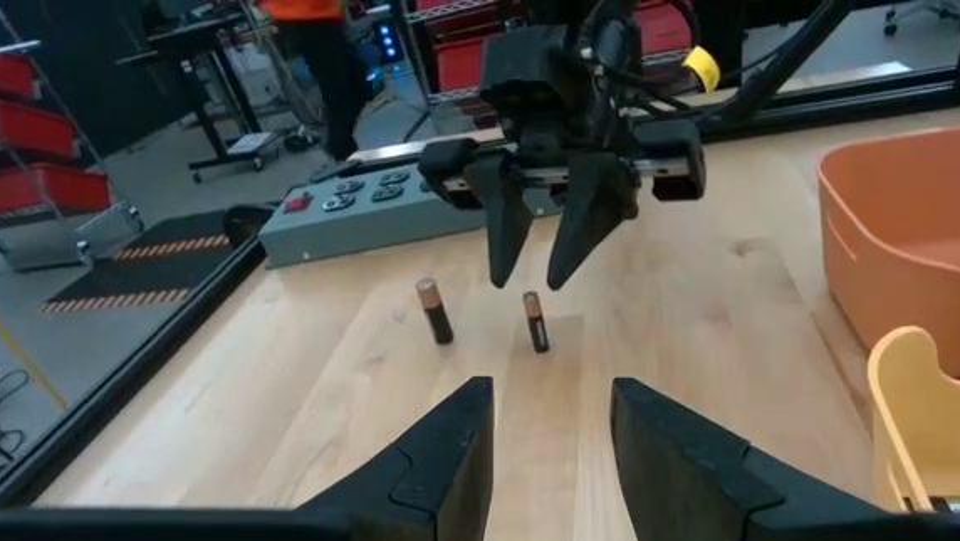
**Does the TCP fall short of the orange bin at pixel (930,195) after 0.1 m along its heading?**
yes

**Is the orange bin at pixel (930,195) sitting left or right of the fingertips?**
right

